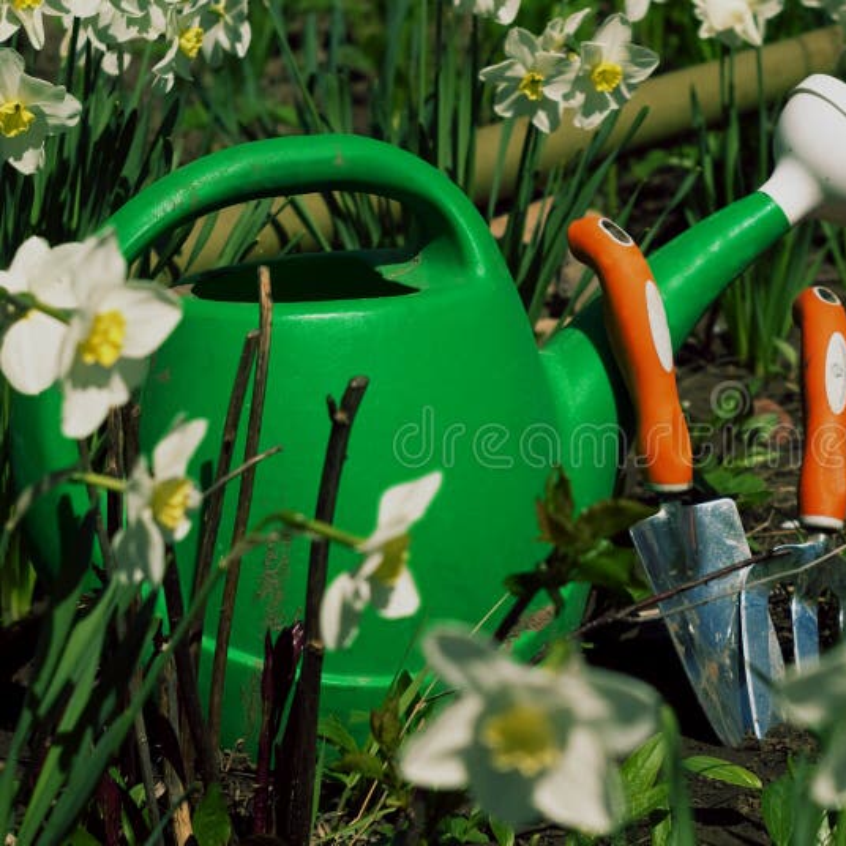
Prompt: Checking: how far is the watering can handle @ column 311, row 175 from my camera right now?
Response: 124.3 centimetres

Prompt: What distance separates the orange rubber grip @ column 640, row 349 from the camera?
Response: 130.6 centimetres

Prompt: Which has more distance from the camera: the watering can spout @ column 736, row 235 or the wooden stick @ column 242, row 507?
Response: the watering can spout

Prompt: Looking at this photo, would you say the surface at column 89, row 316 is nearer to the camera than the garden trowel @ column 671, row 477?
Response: yes

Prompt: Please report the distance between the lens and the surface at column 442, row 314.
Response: 124.9 centimetres

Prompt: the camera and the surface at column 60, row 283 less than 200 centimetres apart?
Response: yes

